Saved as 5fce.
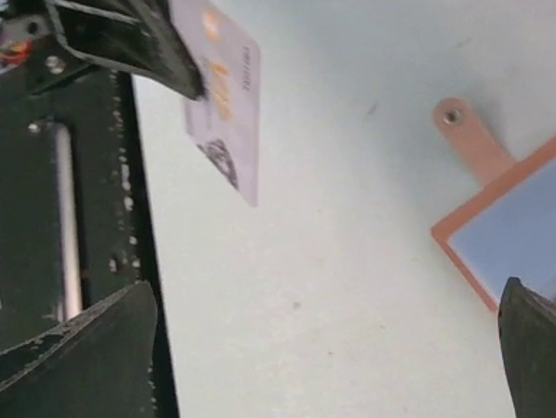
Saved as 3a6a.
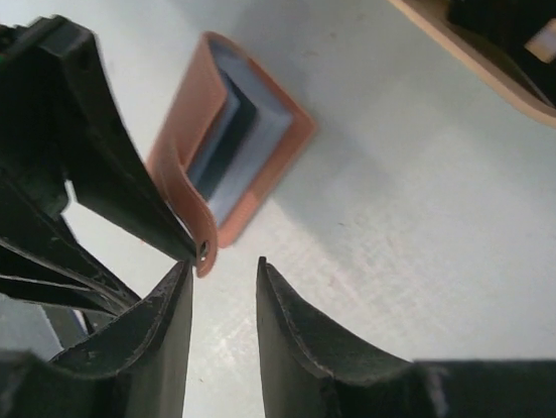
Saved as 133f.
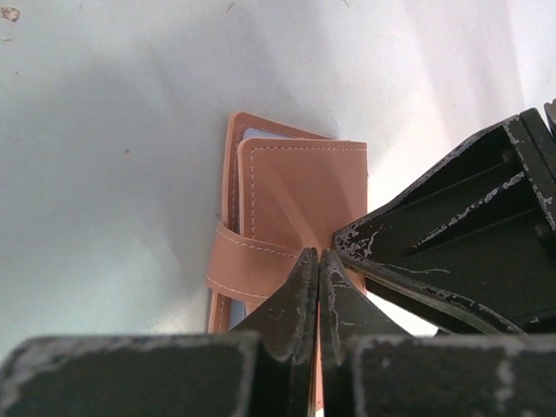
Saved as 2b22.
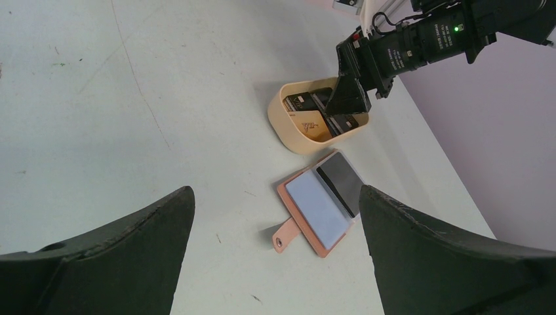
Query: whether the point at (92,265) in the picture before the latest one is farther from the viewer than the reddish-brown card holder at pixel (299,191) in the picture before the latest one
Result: No.
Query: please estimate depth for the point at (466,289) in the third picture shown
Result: Approx. 12.2 cm.
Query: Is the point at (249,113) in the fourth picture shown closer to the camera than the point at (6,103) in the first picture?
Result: Yes.
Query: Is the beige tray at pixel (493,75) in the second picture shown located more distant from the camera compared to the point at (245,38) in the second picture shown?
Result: No.
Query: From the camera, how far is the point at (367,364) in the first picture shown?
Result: Approx. 32.9 cm.
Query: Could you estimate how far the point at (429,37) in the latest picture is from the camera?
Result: Approx. 32.9 cm.
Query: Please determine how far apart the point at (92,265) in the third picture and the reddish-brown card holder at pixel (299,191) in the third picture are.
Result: Approx. 7.5 cm.
